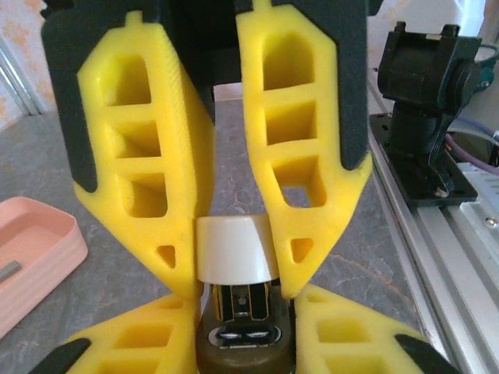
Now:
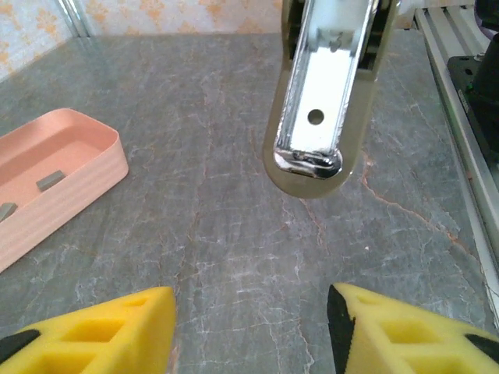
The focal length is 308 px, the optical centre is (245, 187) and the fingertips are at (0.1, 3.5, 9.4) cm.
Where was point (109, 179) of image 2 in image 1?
[69, 264]
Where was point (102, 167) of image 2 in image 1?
[61, 254]
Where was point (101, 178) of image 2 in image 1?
[62, 264]
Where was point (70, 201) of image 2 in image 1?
[30, 292]
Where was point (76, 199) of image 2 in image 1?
[35, 289]
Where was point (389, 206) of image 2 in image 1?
[333, 258]
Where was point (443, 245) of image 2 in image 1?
[381, 290]
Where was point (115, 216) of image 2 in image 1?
[77, 302]
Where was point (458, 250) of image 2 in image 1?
[394, 293]
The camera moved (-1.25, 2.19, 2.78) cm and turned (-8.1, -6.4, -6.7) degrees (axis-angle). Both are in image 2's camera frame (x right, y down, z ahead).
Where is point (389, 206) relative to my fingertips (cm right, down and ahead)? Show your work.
Match in image 1: (333, 258)
Lens distortion: small
Corrected for the turn = (333, 258) rotated by (8.1, 6.4, 6.7) degrees = (362, 227)
Parallax in x = 362 − 389 = -27 px
Pixels from centre = 362 − 245 = 117 px
Depth = (focal length × move right − pixels from centre × move ahead) ÷ parallax = (308 × (-1.25) − 117 × 2.78) ÷ (-27) = (-385 − 325.26) ÷ (-27) = -710.26 ÷ (-27) = 26.3 cm
Right of the camera = (x − centre x) × depth ÷ focal length = (389 − 245) × 26.3 ÷ 308 = 12.3 cm
Down from the camera = (y − centre y) × depth ÷ focal length = (206 − 187) × 26.3 ÷ 308 = 1.6 cm
Offset = (right, down, depth) − fingertips = (12.3, 1.6, 26.3) − (0.1, 3.5, 9.4) = (12.2, -1.9, 16.9) cm
Between the fingers? no
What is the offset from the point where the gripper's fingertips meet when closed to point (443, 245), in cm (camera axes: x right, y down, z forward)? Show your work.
Match in image 1: (381, 290)
Lens distortion: small
Corrected for the turn = (381, 290) rotated by (8.1, 6.4, 6.7) degrees = (407, 265)
Parallax in x = 407 − 443 = -36 px
Pixels from centre = 407 − 245 = 162 px
Depth = (focal length × move right − pixels from centre × move ahead) ÷ parallax = (308 × (-1.25) − 162 × 2.78) ÷ (-36) = (-385 − 450.36) ÷ (-36) = -835.36 ÷ (-36) = 23.2 cm
Right of the camera ≈ 15.1 cm
Down from the camera ≈ 4.4 cm
Offset = (right, down, depth) − fingertips = (15.1, 4.4, 23.2) − (0.1, 3.5, 9.4) = (15.0, 0.9, 13.8) cm
Between the fingers? no
